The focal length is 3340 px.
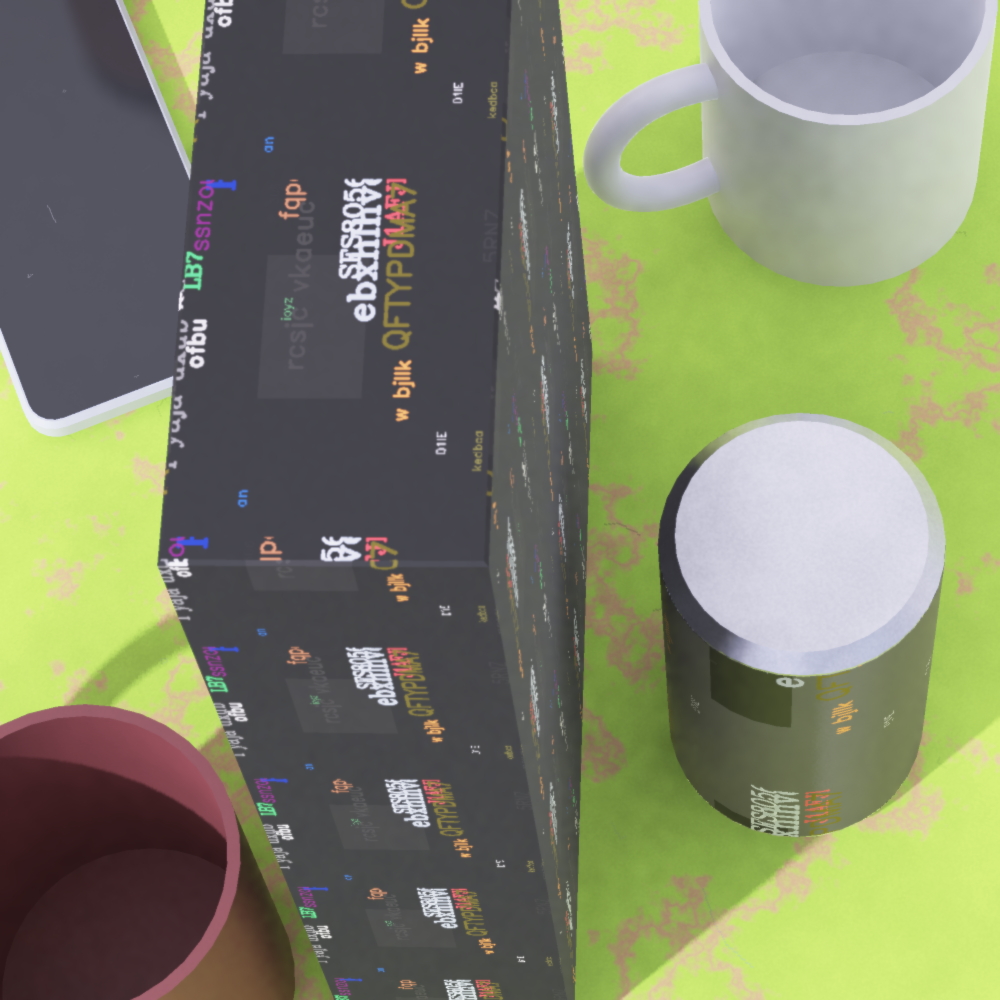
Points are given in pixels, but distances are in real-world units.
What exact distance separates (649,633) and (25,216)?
0.712 ft

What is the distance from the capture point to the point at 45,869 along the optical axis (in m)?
0.857

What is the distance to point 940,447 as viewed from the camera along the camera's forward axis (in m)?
0.907

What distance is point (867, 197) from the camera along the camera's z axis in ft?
2.903

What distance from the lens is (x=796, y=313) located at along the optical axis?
927 mm

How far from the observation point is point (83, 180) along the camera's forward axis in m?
0.951

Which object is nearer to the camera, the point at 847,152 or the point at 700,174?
the point at 847,152

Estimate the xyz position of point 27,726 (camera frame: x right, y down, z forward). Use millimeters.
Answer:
(-111, 53, 783)

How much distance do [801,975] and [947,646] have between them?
0.098 m

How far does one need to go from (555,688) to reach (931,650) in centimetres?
10.0

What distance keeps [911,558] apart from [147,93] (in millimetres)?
308

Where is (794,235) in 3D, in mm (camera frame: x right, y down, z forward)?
(80, -72, 909)

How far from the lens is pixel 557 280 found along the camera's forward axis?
76.5 centimetres

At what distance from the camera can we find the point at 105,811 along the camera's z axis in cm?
84.3

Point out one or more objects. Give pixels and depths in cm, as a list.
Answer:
- can [799,621]: 75.7 cm

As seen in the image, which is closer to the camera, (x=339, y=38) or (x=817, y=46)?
(x=339, y=38)

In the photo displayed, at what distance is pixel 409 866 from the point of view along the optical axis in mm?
724

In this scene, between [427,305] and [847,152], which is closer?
[427,305]
